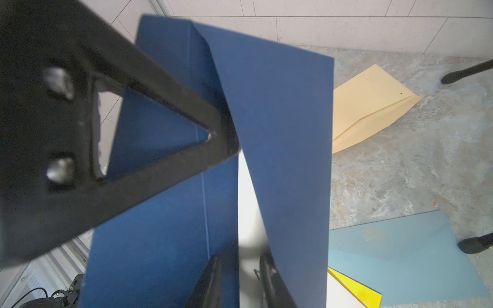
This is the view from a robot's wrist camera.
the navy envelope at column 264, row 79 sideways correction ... 1.3 cm to the right
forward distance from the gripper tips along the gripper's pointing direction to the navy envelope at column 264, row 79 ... 3.8 cm
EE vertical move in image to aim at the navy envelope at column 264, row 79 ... up
